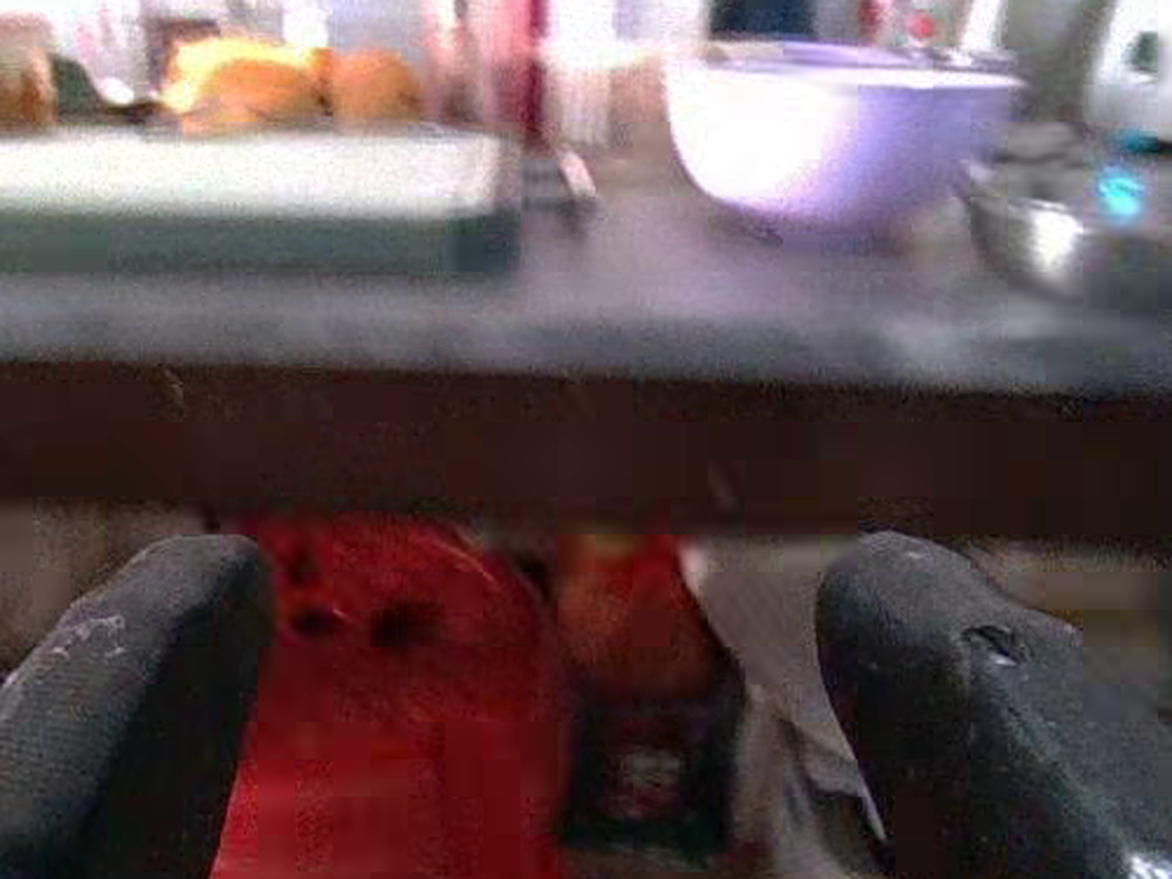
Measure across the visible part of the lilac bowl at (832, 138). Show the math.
Physical size ≈ 12.1 cm
Edges: (673, 132), (987, 144)
Size in the image = √((987 - 673)² + (144 - 132)²) = 314 px
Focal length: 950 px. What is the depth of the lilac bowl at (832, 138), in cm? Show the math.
Depth = focal length · physical size / size in the image = 950 · 12.1 / 314 = 36.6 cm
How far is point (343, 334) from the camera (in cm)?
31.1
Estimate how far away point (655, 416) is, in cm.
30.6
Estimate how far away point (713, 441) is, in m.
0.308
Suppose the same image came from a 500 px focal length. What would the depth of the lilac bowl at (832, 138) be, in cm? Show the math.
Depth = focal length · physical size / size in the image = 500 · 12.1 / 314 = 19.3 cm
